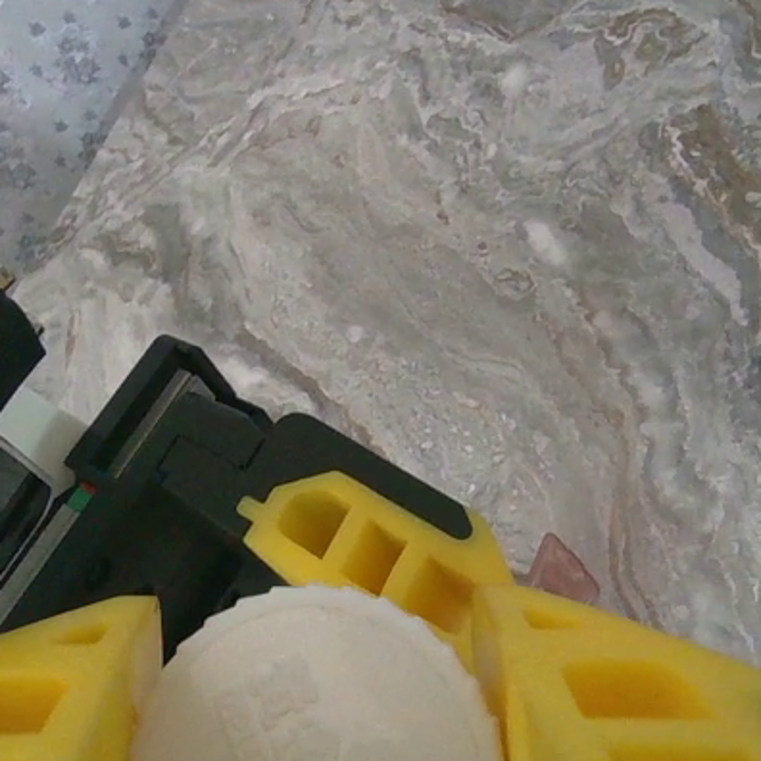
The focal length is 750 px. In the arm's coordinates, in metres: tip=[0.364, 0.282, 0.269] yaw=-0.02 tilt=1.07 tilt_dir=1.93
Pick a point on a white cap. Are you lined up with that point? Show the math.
White cap: at (314, 694)
Spot straight below the gripper: (310, 625)
Gap right in the picture ≈ 0.007 m
Gap up in the picture ≈ -0.009 m
Picture right, in the arm's axes = (cos(yaw), sin(yaw)) = (cos(-0.02), sin(-0.02)) = (1.000, -0.020)
Picture up, in the arm's axes = (-sin(yaw), cos(yaw)) = (0.020, 1.000)
Move = gap right * picture right + gap up * picture up = 0.007 * (1.000, -0.020) + (-0.009) * (0.020, 1.000) = (0.007, -0.009) m
Target = tip + move = (0.364, 0.282) + (0.007, -0.009) = (0.371, 0.273) m
Distance to move = sqrt(0.007^2 + (-0.009)^2) = 0.011 m
Lined up (within 0.02 m)? 0.011 < 0.02, so yes
